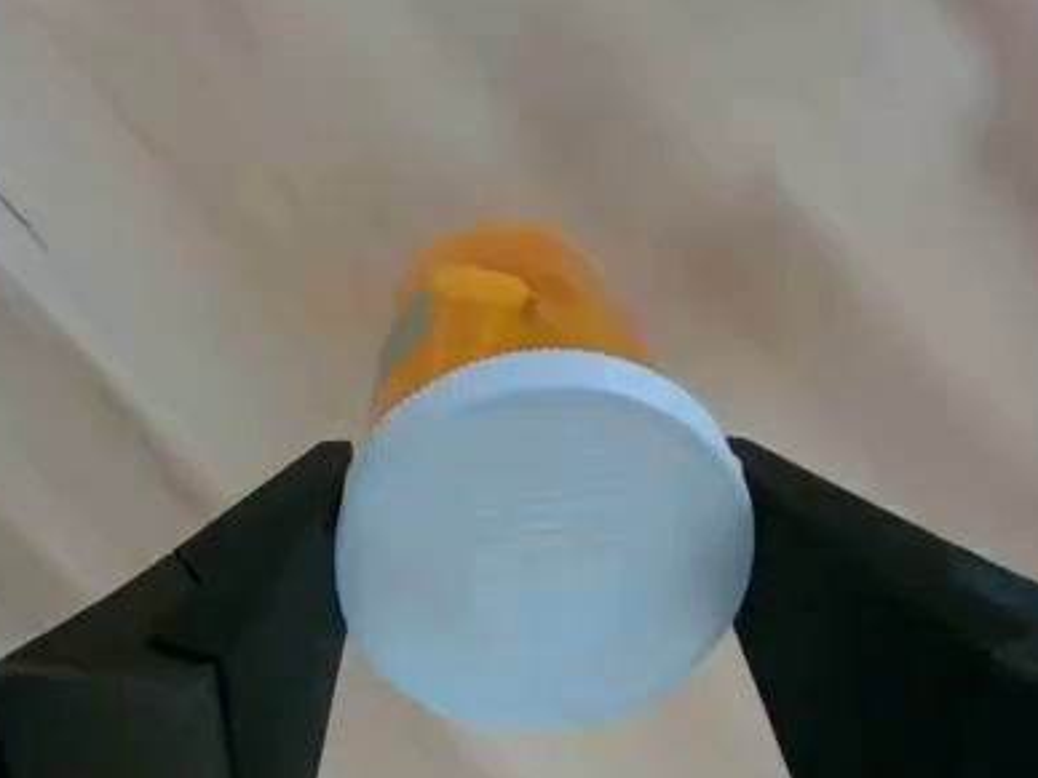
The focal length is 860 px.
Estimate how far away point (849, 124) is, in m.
0.168
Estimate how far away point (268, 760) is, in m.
0.070
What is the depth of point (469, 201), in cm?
17.8
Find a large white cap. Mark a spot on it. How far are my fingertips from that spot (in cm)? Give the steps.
Where the fingertips would meet: pixel (561, 490), depth ≈ 10.9 cm
Large white cap: pixel (544, 546), depth ≈ 8.5 cm
Forward = object depth − fingertip depth = 8.5 − 10.9 = -2.4 cm
Right of the fingertips ≈ -0.4 cm
Down from the fingertips ≈ 0.2 cm
Total distance = √(forward² + right² + down²) = √((-2.4)² + (-0.4)² + 0.2²) = 2.4 cm
